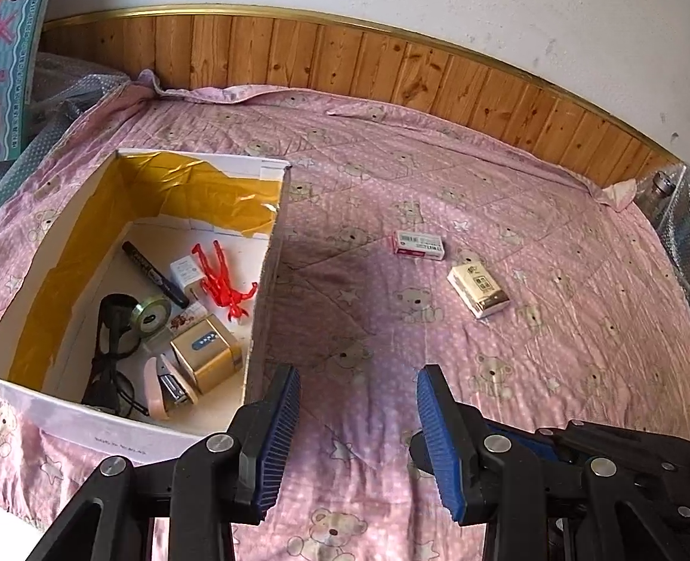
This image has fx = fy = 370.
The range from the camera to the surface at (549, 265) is five hundred fifty-nine millimetres.
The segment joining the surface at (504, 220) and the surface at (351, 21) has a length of four hundred ninety-five millimetres.
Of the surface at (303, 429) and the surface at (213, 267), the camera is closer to the surface at (303, 429).
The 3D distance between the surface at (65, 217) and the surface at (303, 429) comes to three hundred sixteen millimetres.
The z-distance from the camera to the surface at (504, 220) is six hundred seventeen millimetres.
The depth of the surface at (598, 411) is three hundred seventy-nine millimetres.
